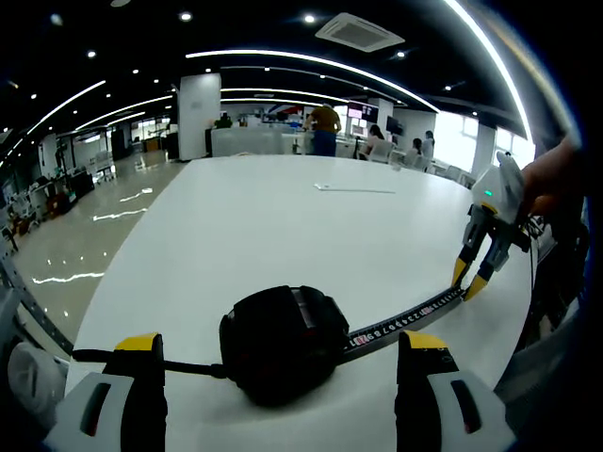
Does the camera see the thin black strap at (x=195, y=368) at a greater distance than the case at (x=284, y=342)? Yes.
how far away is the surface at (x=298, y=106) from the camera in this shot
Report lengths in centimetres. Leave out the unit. 531.1
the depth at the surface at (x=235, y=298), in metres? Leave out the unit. 0.208
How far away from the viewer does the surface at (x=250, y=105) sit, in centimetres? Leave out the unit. 513.0
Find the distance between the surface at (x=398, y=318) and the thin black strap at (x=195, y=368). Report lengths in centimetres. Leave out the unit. 20.6
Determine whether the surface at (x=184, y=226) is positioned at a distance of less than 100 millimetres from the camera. No.
